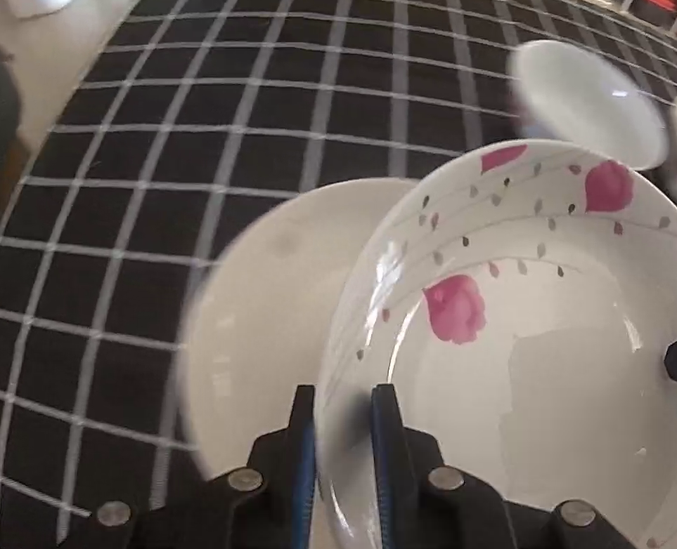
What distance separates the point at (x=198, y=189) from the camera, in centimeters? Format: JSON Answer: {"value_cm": 23.6}
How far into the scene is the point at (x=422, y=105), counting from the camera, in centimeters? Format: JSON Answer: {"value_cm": 27.2}
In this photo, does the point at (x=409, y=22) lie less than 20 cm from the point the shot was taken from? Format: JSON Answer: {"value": false}
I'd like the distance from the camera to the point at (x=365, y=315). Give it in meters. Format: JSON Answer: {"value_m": 0.132}
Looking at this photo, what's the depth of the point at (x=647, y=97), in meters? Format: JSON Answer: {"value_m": 0.310}
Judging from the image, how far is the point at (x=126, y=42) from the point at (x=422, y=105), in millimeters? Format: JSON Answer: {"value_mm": 250}
